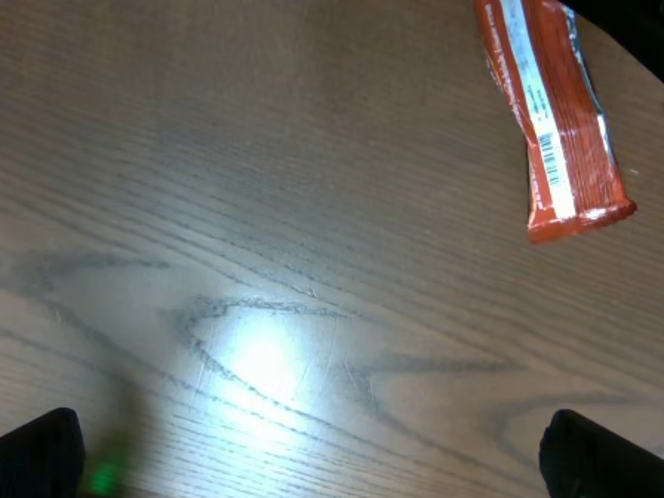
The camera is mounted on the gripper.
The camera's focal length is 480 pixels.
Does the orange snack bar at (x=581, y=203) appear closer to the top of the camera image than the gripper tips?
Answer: yes
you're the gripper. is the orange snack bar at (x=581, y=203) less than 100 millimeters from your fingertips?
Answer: no
